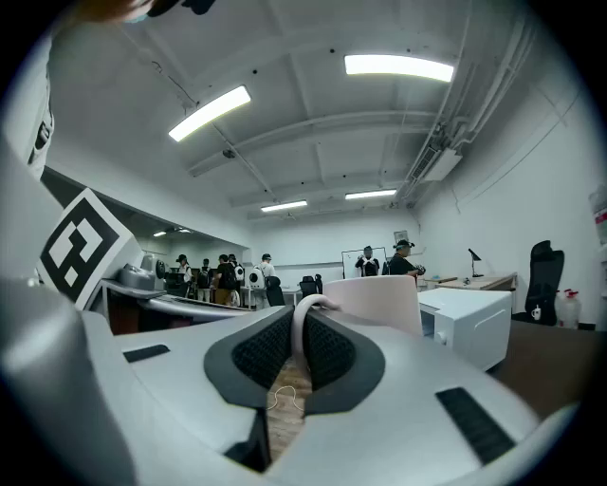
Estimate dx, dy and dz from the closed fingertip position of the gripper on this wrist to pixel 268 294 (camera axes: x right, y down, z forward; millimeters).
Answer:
(-405, 646, 1617)

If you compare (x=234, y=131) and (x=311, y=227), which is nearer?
(x=234, y=131)

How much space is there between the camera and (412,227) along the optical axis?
3.980 meters

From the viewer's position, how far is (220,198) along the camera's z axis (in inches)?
149.45

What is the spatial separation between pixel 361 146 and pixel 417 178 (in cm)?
144.3

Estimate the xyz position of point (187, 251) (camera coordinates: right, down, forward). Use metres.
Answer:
(-4.797, 0.486, 5.091)

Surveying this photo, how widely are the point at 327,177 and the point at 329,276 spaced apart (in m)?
2.938

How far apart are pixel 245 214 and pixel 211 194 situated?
1585mm

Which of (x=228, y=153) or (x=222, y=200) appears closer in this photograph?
(x=228, y=153)

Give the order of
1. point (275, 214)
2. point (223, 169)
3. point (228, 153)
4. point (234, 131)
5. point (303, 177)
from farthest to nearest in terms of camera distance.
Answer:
point (275, 214) → point (303, 177) → point (223, 169) → point (234, 131) → point (228, 153)

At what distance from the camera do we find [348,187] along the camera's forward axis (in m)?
3.461

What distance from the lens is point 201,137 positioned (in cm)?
202.3

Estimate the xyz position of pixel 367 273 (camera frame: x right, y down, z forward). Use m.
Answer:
(1.479, 0.769, 2.997)

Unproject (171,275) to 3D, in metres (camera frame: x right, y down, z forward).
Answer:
(-2.449, 0.682, 2.104)

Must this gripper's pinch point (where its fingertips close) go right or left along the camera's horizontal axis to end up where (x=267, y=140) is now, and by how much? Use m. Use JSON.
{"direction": "left", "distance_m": 0.624}

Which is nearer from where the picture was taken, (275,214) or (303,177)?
(303,177)

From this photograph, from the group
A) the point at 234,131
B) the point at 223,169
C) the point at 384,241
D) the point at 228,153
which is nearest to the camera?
the point at 228,153

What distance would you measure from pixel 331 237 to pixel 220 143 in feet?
12.862

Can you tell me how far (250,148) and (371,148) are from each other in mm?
2471

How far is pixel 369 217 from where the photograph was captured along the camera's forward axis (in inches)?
174.71

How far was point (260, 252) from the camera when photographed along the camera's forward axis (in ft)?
17.018

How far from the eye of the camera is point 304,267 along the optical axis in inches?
183.83

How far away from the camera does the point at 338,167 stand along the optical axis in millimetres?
3168

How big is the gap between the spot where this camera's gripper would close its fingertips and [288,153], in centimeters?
321.1

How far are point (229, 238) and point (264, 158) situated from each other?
2612 mm

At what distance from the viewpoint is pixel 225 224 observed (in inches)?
157.55

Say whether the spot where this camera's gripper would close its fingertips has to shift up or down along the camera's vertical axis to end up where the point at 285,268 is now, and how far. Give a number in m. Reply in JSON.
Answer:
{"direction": "down", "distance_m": 0.927}
